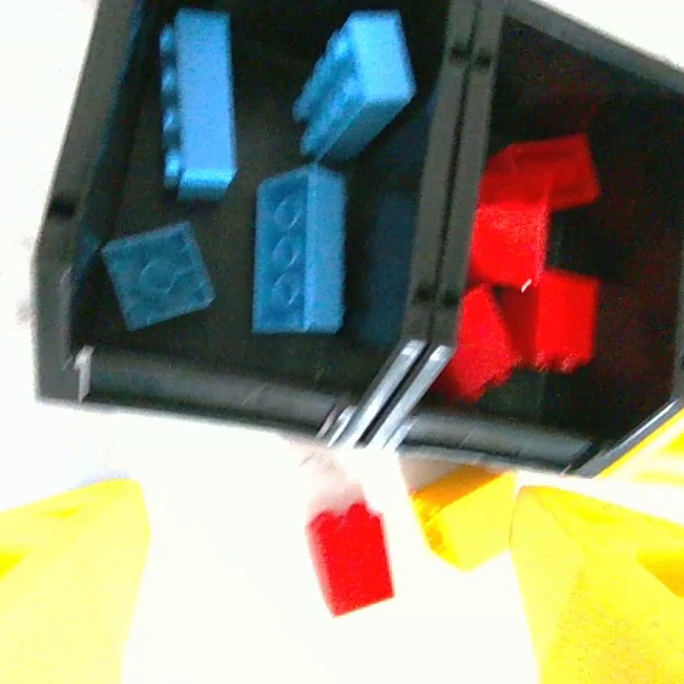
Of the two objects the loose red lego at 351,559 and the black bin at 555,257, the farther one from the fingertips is the black bin.
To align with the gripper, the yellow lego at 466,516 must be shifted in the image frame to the left.
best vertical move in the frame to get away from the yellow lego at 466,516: up
